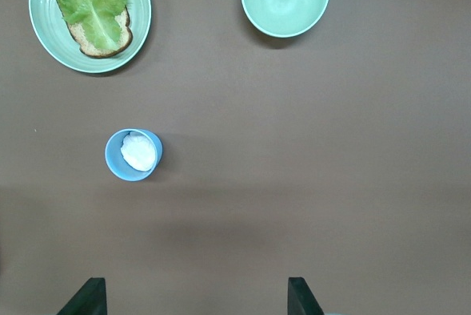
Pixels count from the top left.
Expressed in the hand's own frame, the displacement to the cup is 6.3 inches to the left, 1.8 inches up and 13.7 inches forward.
